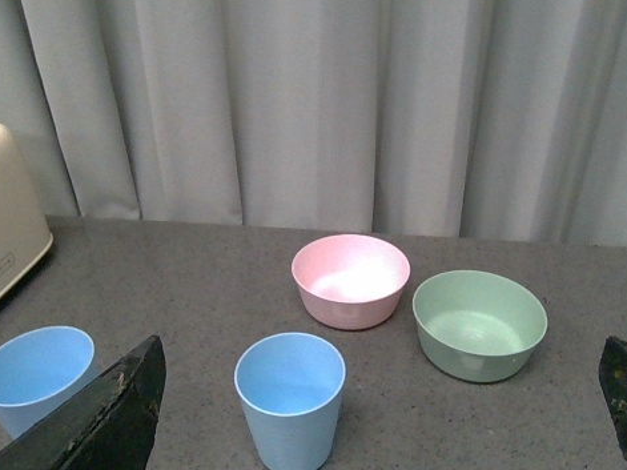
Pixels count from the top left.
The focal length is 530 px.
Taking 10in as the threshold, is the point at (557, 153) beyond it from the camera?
Yes.
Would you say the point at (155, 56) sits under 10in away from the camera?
No.
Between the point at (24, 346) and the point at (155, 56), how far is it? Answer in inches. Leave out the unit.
13.3
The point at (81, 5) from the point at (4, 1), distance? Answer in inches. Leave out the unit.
3.6
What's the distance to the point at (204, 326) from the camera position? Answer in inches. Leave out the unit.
21.1
